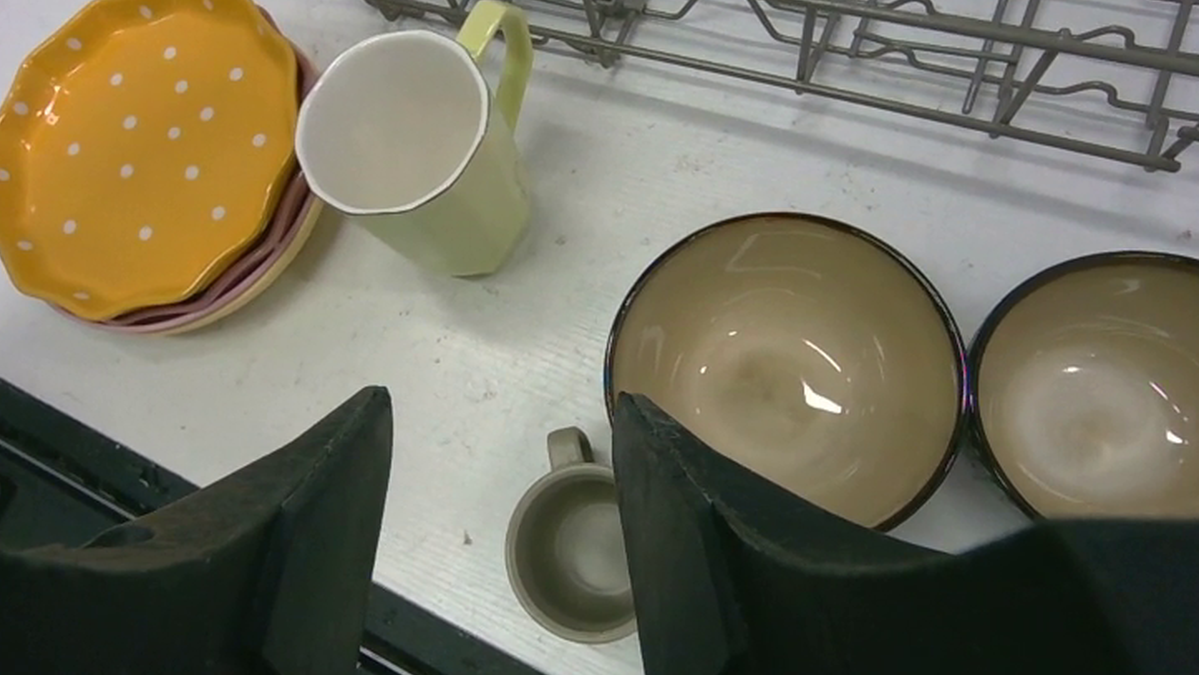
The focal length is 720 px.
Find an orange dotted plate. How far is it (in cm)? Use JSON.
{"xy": [140, 135], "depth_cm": 39.8}
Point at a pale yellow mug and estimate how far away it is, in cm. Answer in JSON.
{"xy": [403, 135], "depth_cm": 32.0}
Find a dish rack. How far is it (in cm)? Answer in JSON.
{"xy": [873, 10], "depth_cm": 28.8}
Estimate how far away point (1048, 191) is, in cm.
32.1
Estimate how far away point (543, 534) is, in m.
0.31
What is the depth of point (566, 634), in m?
0.27
